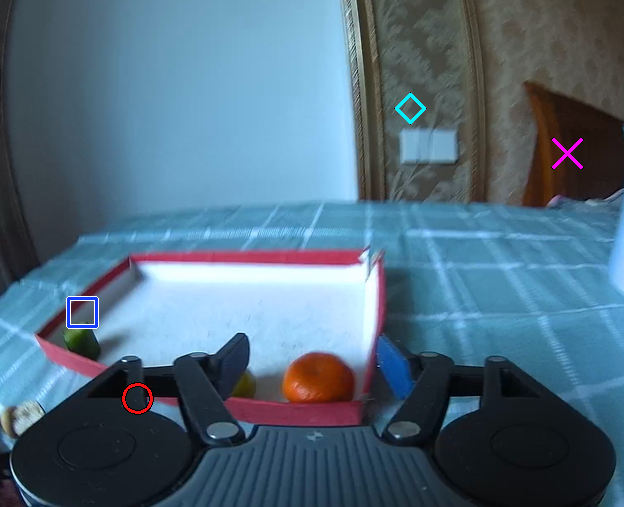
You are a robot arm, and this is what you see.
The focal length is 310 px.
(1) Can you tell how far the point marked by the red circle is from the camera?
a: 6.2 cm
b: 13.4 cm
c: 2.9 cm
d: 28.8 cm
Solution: a
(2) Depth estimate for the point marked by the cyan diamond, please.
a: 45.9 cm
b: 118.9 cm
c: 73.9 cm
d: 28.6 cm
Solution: c
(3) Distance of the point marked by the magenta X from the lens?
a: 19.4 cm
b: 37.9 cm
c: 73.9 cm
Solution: c
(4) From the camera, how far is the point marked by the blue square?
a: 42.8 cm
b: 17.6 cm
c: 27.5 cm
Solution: c
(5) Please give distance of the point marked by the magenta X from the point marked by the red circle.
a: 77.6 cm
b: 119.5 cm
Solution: b
